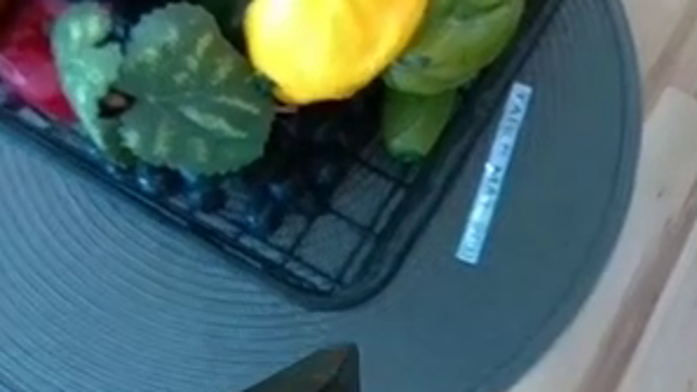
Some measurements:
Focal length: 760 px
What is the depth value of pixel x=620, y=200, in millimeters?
358mm
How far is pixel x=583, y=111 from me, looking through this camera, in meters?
0.373m
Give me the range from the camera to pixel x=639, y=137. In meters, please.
0.368m
